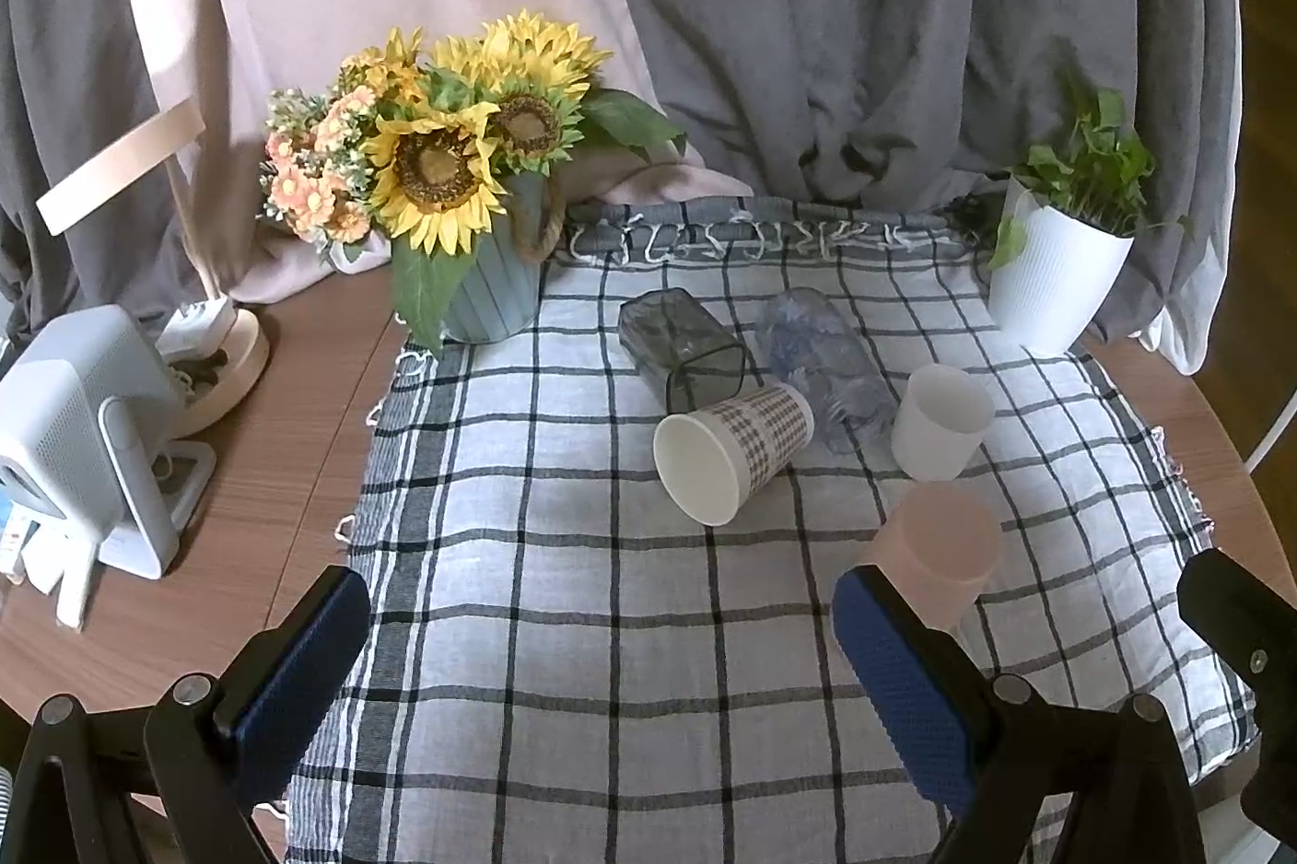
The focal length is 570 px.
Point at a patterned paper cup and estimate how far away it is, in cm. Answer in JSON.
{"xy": [732, 448], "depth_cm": 30.7}
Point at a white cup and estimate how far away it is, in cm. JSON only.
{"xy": [940, 420], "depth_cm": 31.1}
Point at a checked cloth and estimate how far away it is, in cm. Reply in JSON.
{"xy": [571, 613], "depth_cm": 31.3}
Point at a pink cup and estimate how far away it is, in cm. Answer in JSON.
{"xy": [944, 549], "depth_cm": 21.0}
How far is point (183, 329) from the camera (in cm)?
46.8
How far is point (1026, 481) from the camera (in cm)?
33.7
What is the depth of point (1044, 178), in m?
0.325
